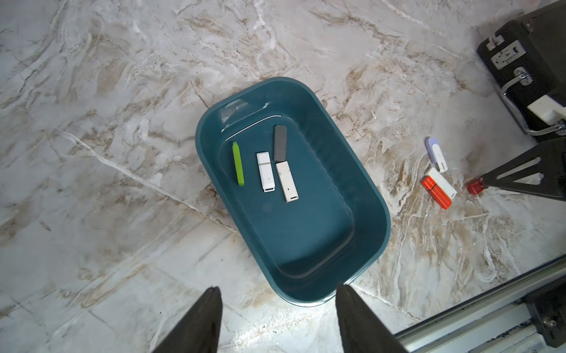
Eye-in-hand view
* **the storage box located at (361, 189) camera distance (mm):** 262
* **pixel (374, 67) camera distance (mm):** 367
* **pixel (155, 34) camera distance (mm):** 312
